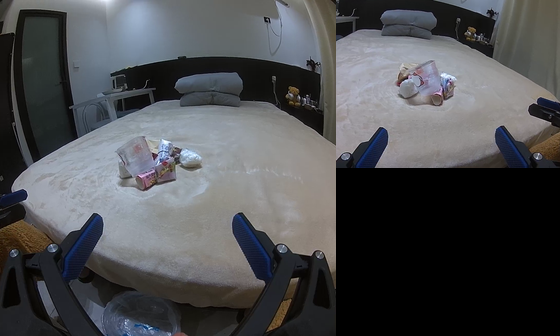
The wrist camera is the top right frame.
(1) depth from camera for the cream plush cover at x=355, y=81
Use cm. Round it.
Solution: 35 centimetres.
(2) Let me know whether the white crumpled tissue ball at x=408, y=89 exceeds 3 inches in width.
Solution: No.
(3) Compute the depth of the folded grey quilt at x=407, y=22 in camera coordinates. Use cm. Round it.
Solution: 140 centimetres.
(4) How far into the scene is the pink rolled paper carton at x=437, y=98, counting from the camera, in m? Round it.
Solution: 0.34 metres.
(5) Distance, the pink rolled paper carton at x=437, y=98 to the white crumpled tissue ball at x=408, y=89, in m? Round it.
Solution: 0.08 metres.
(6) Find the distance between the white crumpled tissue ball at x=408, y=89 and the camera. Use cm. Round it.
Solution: 34 centimetres.
